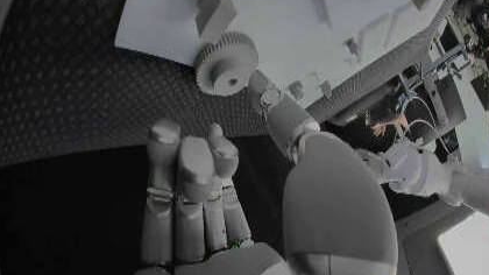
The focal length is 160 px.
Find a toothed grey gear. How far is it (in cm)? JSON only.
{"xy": [224, 68], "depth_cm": 11.8}
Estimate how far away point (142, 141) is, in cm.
19.0
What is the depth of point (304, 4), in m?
0.109
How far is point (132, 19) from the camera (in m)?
0.066
